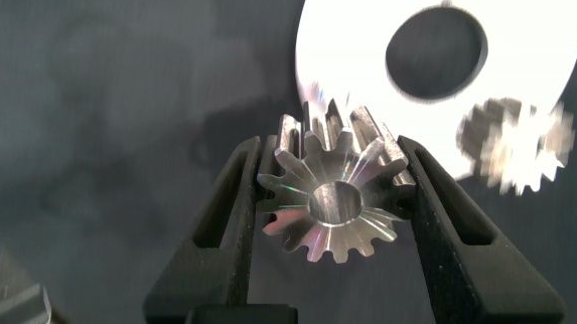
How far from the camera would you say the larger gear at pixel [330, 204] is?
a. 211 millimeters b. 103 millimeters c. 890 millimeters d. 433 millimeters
b.
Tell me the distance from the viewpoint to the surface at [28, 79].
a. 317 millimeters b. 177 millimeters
b.
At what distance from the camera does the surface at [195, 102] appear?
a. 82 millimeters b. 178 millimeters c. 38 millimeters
b.
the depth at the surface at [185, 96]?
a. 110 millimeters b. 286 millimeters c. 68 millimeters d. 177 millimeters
d.
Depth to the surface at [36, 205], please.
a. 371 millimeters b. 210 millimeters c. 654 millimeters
b.
